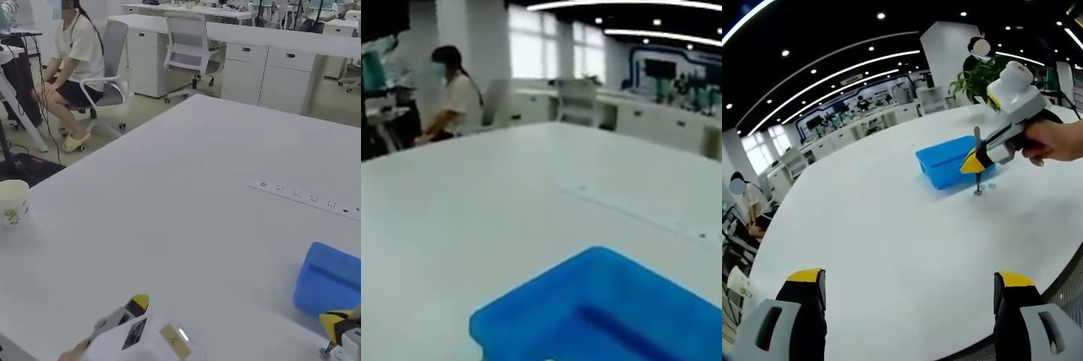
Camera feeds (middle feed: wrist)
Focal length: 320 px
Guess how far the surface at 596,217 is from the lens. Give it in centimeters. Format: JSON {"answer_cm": 40.0}
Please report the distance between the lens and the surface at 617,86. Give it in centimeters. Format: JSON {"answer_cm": 624.2}
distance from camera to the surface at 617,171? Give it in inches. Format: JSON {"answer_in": 24.0}
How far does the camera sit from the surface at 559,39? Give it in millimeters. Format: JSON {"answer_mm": 5823}
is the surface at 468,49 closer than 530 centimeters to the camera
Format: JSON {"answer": true}
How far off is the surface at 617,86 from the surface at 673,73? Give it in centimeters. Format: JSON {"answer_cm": 158.4}
